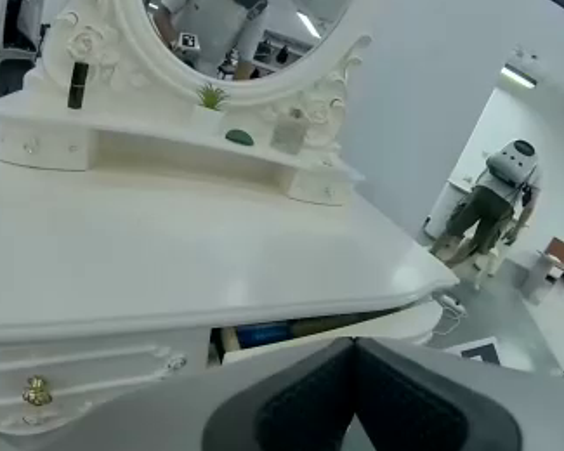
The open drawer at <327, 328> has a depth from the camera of 35.9 centimeters.
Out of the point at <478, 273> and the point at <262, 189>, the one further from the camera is the point at <478, 273>.
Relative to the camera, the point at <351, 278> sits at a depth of 39.1 centimeters.
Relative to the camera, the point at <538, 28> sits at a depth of 122.7 centimeters.
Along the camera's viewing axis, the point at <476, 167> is 269.6 centimeters out.
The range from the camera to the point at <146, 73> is 44.6 centimeters.
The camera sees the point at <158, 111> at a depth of 48.3 centimeters.
